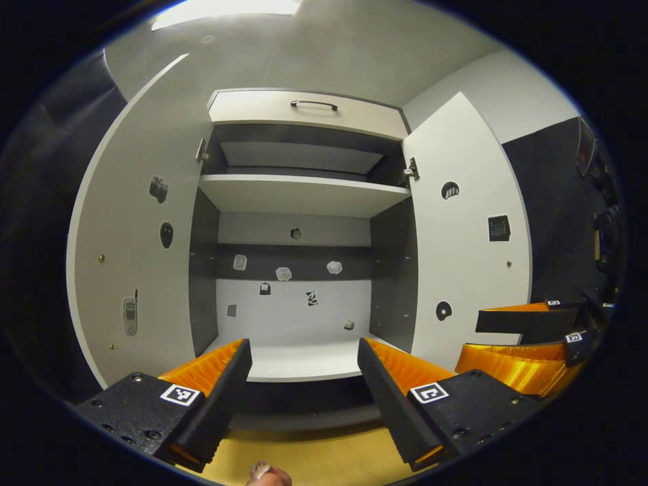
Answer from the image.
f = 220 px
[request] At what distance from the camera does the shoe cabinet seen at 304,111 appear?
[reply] roughly 41.6 centimeters
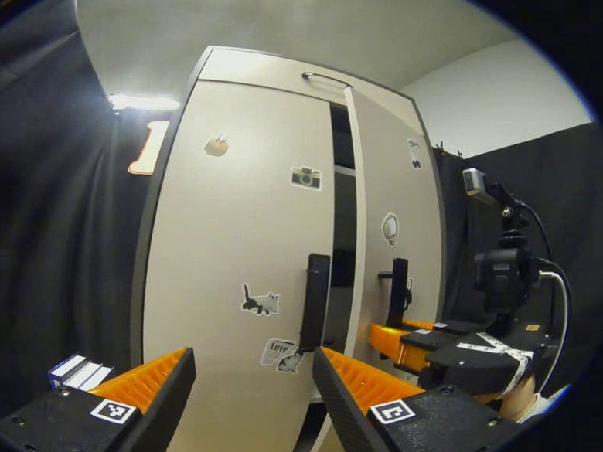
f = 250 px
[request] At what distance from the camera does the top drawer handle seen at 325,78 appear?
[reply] roughly 44.5 centimeters
